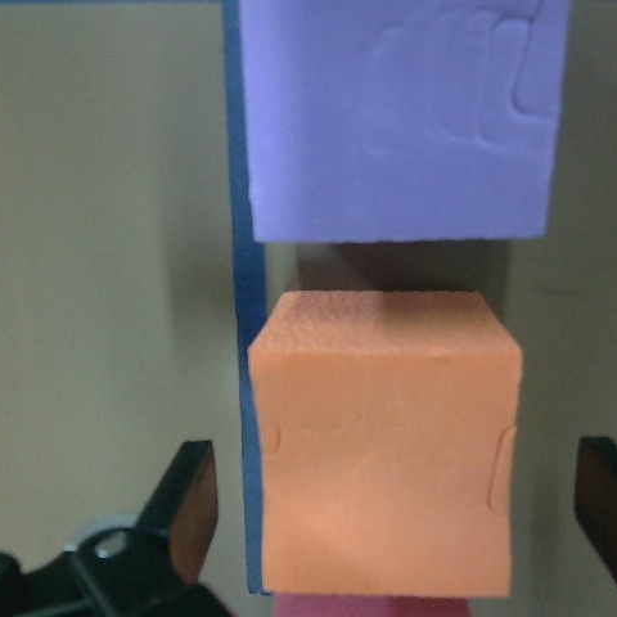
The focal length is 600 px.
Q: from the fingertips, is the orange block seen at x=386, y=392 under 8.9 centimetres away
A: Yes
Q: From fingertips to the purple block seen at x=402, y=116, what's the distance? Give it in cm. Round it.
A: Close to 9 centimetres.
